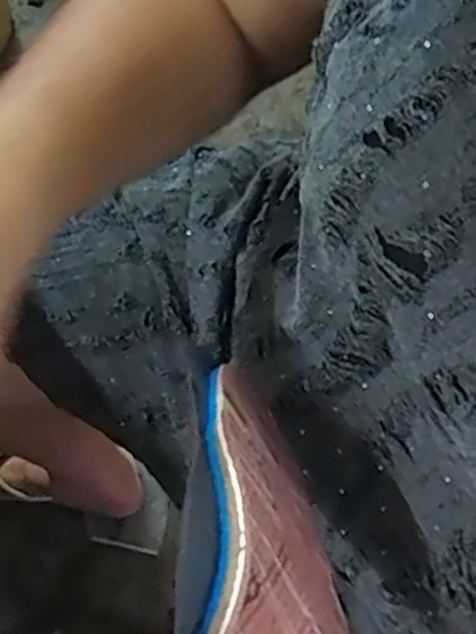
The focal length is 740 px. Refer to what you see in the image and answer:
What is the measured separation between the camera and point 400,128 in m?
0.207

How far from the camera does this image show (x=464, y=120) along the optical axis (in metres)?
0.199

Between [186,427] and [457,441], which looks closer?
[457,441]

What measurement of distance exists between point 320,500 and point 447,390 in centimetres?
12.9

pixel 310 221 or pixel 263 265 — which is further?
pixel 263 265

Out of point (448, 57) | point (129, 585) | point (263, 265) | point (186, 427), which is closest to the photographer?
point (448, 57)

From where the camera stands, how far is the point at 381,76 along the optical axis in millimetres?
213

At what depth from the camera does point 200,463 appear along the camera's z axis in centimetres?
21.5

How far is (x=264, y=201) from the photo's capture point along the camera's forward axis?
485mm

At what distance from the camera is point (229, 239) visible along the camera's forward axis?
473 mm

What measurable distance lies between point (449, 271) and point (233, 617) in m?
0.110

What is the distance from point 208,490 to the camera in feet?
0.694

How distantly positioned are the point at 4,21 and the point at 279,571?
1225mm

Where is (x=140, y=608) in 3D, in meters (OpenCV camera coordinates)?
(-0.125, 0.370, 0.946)

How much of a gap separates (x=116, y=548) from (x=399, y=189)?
2.808 feet

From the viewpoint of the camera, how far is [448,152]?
0.668 ft

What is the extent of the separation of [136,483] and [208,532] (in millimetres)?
690

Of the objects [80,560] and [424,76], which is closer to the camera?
[424,76]

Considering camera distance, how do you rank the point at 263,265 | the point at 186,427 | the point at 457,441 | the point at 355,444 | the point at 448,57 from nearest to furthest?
the point at 448,57 → the point at 457,441 → the point at 355,444 → the point at 263,265 → the point at 186,427

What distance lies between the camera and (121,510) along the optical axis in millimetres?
903

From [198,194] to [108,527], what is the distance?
62.2cm

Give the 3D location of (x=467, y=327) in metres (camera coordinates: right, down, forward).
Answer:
(0.064, 0.003, 0.214)

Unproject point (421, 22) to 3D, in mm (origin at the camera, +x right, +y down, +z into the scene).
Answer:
(49, -79, 200)
